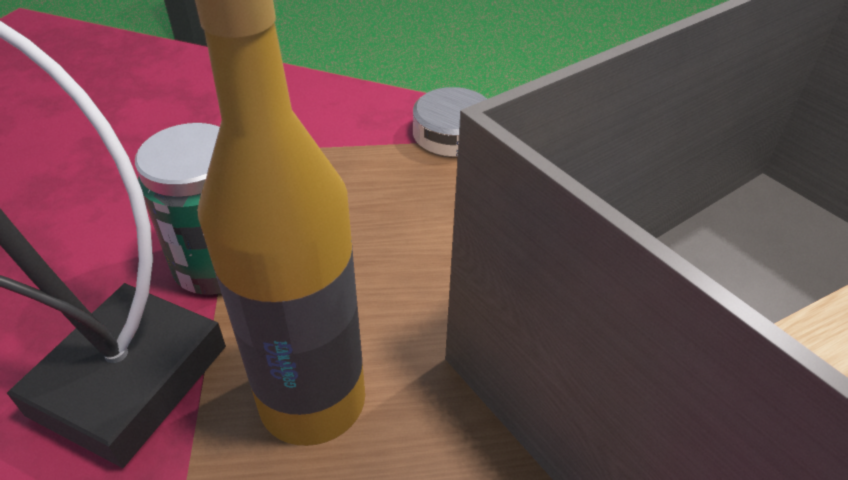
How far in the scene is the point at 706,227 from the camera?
0.60 m

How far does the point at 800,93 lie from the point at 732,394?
1.429 ft

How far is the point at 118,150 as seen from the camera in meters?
0.40

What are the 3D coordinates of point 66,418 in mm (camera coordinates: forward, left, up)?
(417, 227, -113)

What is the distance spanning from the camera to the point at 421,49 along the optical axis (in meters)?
2.41

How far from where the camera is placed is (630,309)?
292 mm

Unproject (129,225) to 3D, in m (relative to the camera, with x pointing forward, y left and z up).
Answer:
(0.594, 0.267, 0.013)

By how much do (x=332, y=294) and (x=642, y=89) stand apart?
0.24 m

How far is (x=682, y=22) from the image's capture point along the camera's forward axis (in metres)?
0.41

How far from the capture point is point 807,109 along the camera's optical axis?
59.1cm

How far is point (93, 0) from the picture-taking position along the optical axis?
8.745ft

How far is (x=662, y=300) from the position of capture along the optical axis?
273mm

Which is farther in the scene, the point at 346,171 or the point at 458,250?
the point at 346,171

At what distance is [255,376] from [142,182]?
0.17 m

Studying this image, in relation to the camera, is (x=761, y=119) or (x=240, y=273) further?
(x=761, y=119)

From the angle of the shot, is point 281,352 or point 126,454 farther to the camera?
point 126,454

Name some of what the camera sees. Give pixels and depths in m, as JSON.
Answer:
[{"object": "bottle", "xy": [279, 236], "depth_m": 0.309}]

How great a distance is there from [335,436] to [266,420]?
0.155 feet
